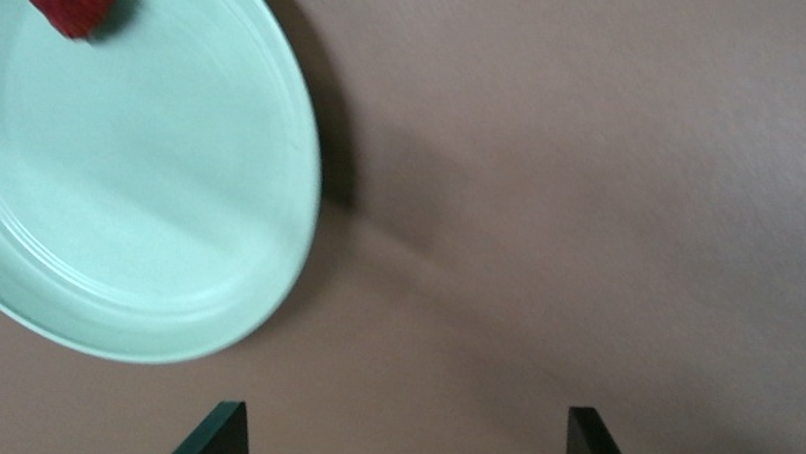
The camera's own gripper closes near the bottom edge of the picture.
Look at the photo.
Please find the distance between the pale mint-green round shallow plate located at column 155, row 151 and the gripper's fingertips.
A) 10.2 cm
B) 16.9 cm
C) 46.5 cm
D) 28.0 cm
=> B
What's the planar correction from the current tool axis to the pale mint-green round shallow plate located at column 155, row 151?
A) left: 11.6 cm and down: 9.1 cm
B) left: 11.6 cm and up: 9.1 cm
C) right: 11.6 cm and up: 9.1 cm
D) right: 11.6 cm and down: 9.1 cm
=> B
